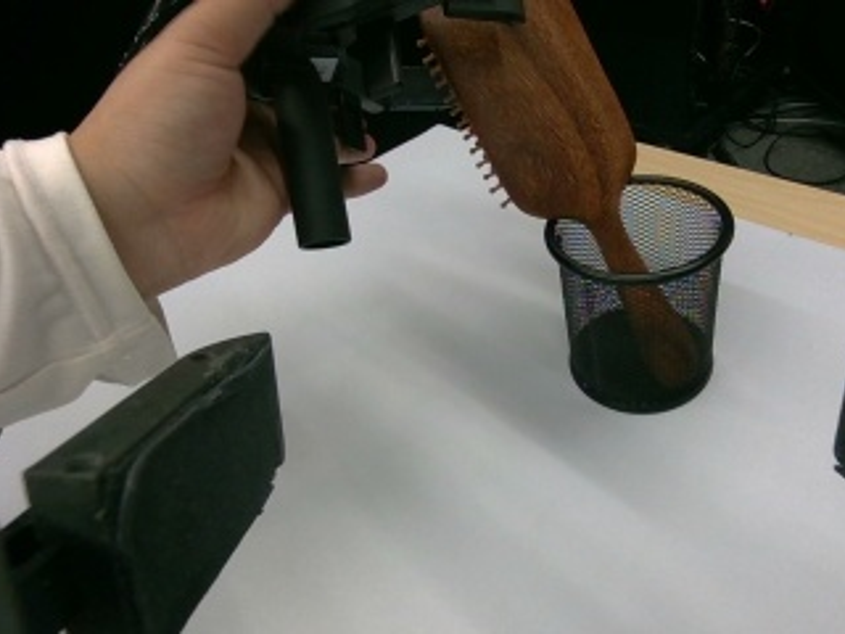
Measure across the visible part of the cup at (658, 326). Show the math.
Actual span ≈ 12.3 cm
Opposite edges: (630, 184), (674, 407)
Apparent span = √((674 − 630)² + (407 − 184)²) = 227 px
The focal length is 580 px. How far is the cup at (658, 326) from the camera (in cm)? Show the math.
Distance from the camera = focal length × actual span ÷ apparent span = 580 × 12.3 ÷ 227 = 31.4 cm
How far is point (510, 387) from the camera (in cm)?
34.6
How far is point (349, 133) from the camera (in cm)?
30.3
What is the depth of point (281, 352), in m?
0.40
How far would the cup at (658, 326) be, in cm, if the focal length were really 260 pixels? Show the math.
Distance from the camera = focal length × actual span ÷ apparent span = 260 × 12.3 ÷ 227 = 14.1 cm
